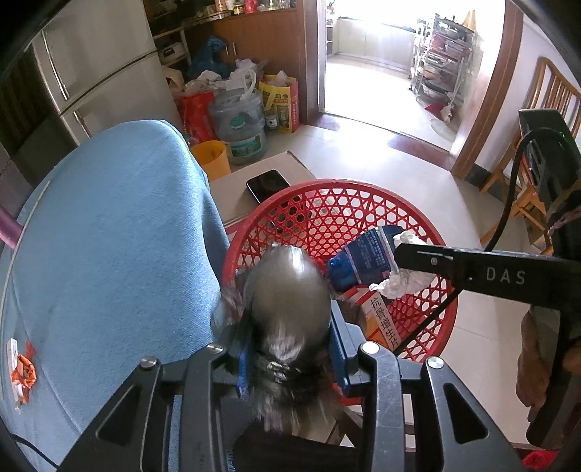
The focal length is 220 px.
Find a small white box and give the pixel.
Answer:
[13, 349]

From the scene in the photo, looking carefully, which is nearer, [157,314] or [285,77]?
[157,314]

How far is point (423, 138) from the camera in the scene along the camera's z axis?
122.8 centimetres

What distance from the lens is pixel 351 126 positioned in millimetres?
1273

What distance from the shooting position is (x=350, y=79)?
6.018 ft

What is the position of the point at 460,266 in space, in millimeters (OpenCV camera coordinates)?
(85, 9, 87)

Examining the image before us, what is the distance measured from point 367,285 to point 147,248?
0.236 metres

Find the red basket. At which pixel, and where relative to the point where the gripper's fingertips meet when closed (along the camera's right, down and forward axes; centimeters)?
(363,192), offset (9.5, -10.7, 13.9)

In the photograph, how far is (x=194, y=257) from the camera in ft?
0.545

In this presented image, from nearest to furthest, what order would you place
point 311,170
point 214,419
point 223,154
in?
point 214,419
point 223,154
point 311,170

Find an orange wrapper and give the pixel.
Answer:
[24, 370]

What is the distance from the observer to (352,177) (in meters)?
1.030

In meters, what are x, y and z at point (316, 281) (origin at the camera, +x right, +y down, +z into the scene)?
(0.012, 0.015, 0.100)

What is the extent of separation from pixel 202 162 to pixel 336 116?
1009 mm

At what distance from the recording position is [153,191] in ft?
0.669

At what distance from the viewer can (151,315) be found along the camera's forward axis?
140 mm

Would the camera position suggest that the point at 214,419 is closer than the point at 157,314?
Yes

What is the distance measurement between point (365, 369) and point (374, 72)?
3231mm

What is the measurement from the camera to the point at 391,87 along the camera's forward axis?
69.16 inches

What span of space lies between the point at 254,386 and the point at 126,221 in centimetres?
20.5
